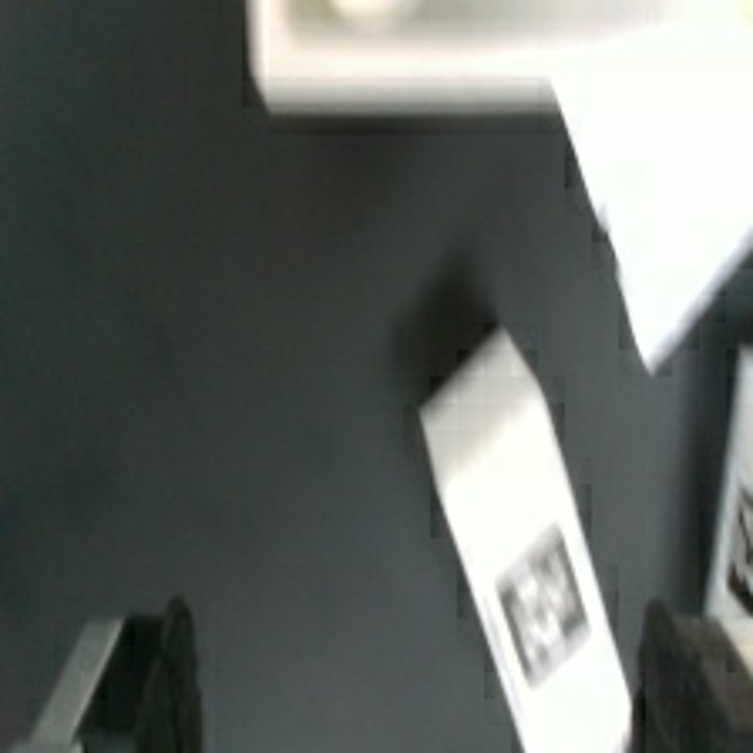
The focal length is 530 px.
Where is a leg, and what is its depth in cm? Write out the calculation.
Location: (522, 512)
Opposite edges: (464, 570), (583, 534)
Size in the image = √((583 - 464)² + (570 - 534)²) = 124 px
Actual size ≈ 3.5 cm
Depth = focal length × actual size / size in the image = 530 × 3.5 / 124 = 15.0 cm
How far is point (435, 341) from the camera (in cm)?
16.3
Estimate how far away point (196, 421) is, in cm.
16.2
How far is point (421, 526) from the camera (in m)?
0.172
